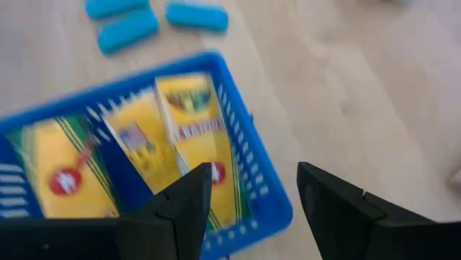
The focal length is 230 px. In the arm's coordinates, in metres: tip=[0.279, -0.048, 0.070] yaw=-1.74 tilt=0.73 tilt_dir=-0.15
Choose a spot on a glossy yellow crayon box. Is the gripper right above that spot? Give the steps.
Glossy yellow crayon box: at (191, 109)
Where the gripper would land: (249, 184)
Gap right in the picture ≈ -0.036 m
Gap up in the picture ≈ 0.044 m
Picture right, in the arm's axes = (cos(yaw), sin(yaw)) = (cos(-1.74), sin(-1.74)) = (-0.168, -0.986)
Picture up, in the arm's axes = (-sin(yaw), cos(yaw)) = (0.986, -0.168)
Move = gap right * picture right + gap up * picture up = -0.036 * (-0.168, -0.986) + 0.044 * (0.986, -0.168) = (0.049, 0.028) m
Target = tip + move = (0.279, -0.048) + (0.049, 0.028) = (0.328, -0.020) m
Distance to move = sqrt(0.049^2 + 0.028^2) = 0.056 m
Lined up (within 0.02 m)? 0.056 >= 0.02, so no
